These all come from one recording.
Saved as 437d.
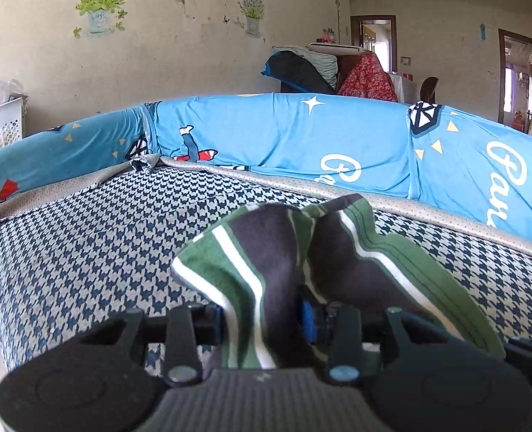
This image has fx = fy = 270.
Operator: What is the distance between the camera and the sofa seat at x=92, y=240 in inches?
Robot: 14.1 in, roughly.
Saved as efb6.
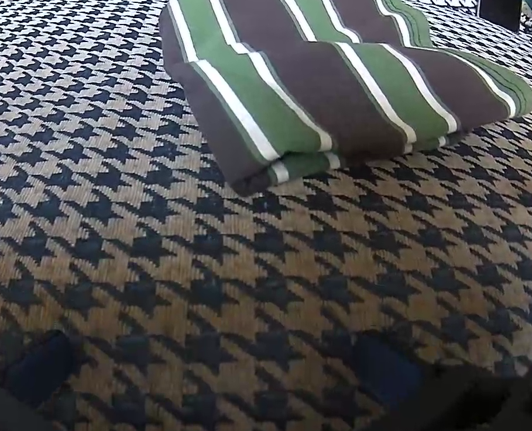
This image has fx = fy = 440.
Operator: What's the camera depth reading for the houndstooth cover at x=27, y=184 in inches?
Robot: Around 7.5 in.
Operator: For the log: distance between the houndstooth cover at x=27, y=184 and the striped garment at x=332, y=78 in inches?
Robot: About 6.6 in.
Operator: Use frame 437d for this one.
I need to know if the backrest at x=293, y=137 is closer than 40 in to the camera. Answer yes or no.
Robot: yes
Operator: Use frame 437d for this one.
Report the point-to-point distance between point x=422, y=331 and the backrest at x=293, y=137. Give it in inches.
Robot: 18.7 in or so.
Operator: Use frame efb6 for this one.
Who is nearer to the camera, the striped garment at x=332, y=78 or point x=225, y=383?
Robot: Should be point x=225, y=383.
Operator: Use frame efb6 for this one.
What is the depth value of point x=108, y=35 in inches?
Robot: The depth is 13.3 in.
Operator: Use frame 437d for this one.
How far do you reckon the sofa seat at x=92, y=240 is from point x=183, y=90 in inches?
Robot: Around 61.1 in.
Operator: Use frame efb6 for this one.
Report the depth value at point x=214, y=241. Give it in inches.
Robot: Approximately 6.9 in.
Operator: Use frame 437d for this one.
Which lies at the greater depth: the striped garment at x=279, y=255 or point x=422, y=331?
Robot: The striped garment at x=279, y=255 is more distant.
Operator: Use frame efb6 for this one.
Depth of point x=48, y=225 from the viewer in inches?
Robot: It's 6.8 in away.
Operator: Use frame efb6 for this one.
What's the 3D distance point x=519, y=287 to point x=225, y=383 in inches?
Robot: I'd say 5.4 in.
